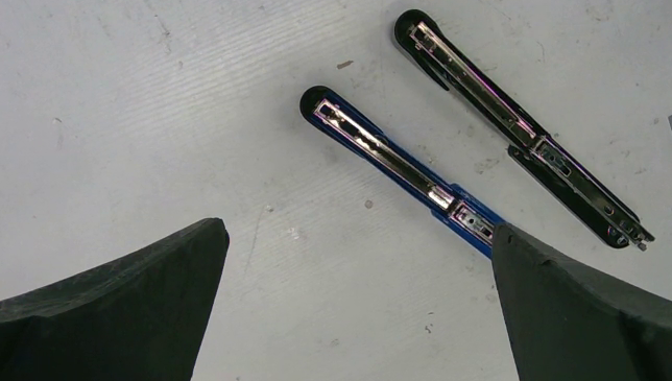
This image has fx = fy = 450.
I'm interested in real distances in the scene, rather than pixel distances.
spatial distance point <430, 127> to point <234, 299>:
21 cm
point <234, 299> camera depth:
38 cm
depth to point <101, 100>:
33 cm
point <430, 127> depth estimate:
35 cm
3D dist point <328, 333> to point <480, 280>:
14 cm
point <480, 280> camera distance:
39 cm
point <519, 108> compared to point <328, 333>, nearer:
point <519, 108>
